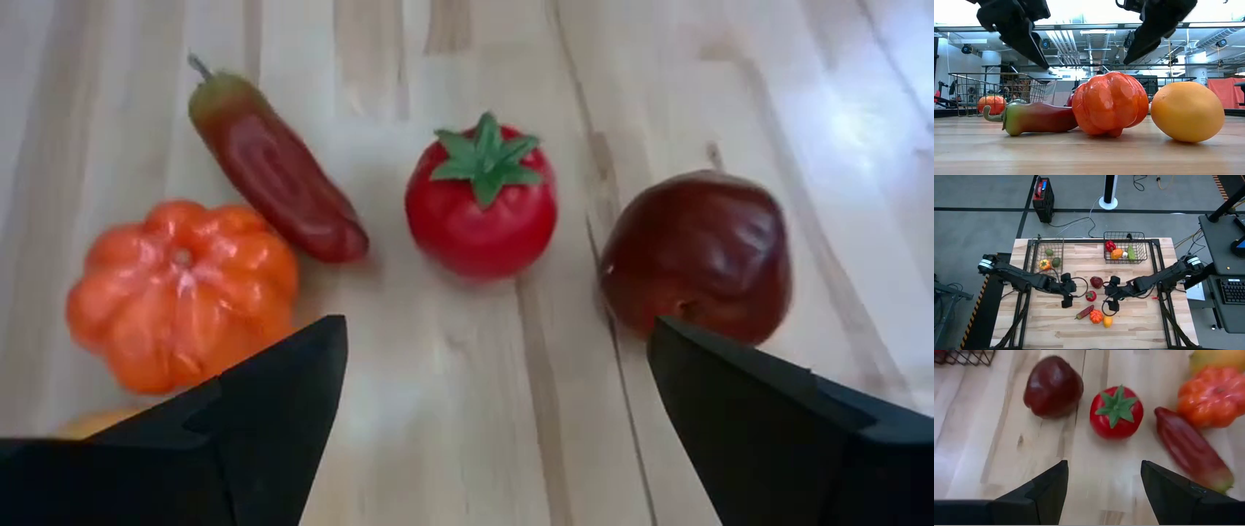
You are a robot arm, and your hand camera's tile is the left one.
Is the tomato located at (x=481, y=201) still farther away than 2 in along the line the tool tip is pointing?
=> yes
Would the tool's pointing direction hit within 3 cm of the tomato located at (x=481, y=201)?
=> yes
